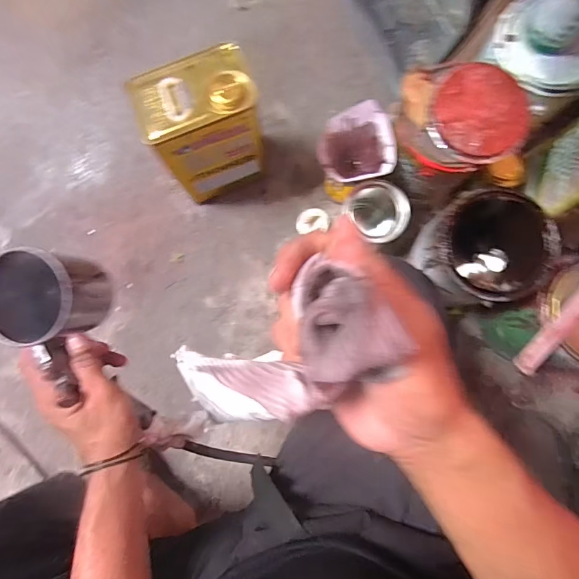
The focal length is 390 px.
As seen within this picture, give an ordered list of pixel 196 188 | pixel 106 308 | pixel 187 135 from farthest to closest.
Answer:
pixel 196 188 → pixel 187 135 → pixel 106 308

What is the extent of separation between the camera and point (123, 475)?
0.365 m

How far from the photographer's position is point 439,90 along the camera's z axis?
1.784 ft

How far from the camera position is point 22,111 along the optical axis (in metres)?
0.758

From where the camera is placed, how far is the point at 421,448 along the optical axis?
219 mm

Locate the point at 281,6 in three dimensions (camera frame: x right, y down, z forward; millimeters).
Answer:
(-15, -546, 745)

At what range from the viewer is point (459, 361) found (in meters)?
0.749

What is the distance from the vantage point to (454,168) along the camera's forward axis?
0.563 metres

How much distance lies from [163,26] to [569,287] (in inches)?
32.93

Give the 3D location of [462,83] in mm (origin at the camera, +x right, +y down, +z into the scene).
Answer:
(242, -288, 539)

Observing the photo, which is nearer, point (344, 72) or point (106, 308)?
point (106, 308)

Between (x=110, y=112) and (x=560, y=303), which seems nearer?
(x=560, y=303)

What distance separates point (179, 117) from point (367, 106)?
27.9 centimetres

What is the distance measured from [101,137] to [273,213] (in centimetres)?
36.7

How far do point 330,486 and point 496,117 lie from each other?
521mm

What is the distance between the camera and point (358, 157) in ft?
2.072

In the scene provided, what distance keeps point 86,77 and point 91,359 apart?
0.637m

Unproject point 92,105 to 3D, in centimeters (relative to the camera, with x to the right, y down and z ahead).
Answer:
(-38.6, -36.1, 75.8)

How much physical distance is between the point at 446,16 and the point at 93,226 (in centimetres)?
78.5

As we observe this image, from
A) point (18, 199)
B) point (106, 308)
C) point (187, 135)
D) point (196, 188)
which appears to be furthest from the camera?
point (18, 199)

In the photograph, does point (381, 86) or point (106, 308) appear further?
point (381, 86)

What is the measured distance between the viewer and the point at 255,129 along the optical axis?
1.893ft

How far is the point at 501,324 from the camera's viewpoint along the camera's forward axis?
0.650 meters
